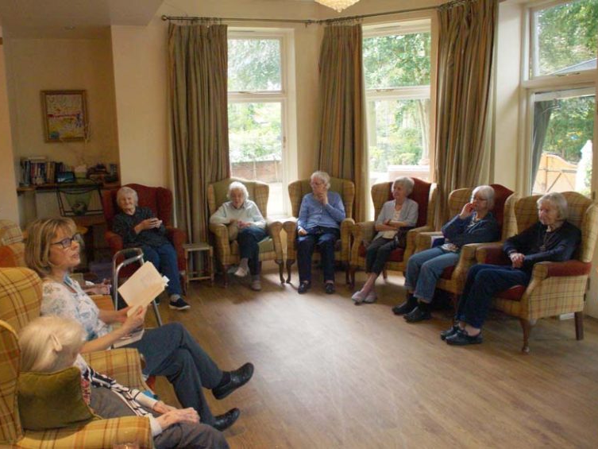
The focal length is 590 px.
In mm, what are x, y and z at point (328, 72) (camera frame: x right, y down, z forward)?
(300, -1546, 5983)

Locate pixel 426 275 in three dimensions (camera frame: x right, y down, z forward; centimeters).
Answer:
(95, 38, 438)

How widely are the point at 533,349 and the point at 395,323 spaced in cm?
100

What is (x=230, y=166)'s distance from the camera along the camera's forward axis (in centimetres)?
615

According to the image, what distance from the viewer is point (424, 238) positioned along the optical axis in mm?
4754

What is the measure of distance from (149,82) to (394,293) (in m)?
3.08

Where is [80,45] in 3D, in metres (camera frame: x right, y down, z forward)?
(-2.31, -1.89, 6.22)

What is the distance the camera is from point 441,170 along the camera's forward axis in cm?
541

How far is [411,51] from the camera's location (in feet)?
19.4

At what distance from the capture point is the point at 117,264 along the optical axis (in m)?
4.65

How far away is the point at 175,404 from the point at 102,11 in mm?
3396

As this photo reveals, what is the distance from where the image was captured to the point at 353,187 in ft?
19.4

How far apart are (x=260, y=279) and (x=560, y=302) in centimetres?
281

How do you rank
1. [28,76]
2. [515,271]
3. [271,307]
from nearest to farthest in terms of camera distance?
[515,271] → [271,307] → [28,76]

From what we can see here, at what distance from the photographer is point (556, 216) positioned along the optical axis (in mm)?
3846

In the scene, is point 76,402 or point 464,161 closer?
point 76,402

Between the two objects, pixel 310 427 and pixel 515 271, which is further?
pixel 515 271

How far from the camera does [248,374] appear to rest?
3026 millimetres

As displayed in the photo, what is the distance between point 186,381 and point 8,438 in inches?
42.1

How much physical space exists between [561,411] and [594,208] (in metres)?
1.48

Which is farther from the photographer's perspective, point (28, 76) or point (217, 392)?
point (28, 76)

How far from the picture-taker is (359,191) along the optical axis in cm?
600

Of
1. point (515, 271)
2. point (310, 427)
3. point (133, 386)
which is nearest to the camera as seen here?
point (133, 386)
